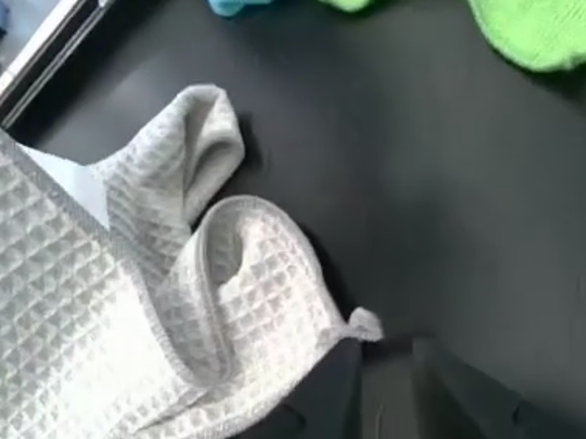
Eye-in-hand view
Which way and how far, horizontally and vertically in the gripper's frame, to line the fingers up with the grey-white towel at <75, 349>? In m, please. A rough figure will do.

It's 0.10 metres to the left and 0.03 metres down in the gripper's frame.

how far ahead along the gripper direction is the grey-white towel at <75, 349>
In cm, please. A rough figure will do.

6 centimetres more.

